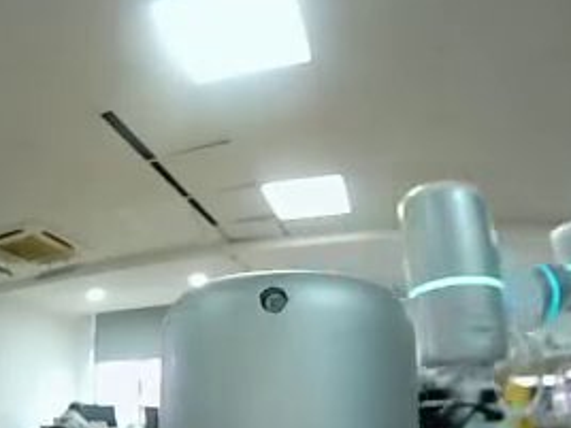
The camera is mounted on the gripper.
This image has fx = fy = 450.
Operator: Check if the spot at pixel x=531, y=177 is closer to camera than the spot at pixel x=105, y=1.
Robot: No
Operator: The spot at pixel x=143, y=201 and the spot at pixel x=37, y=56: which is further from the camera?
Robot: The spot at pixel x=143, y=201
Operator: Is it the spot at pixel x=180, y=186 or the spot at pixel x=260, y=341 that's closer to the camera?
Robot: The spot at pixel x=260, y=341
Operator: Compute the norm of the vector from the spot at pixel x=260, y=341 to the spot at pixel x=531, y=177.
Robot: 3.67 meters
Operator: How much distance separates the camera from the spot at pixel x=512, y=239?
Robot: 4.05 meters
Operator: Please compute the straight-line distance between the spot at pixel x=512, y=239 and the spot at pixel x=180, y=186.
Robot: 3.09 meters
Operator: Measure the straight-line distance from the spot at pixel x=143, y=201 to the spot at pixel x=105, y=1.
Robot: 1.94 meters
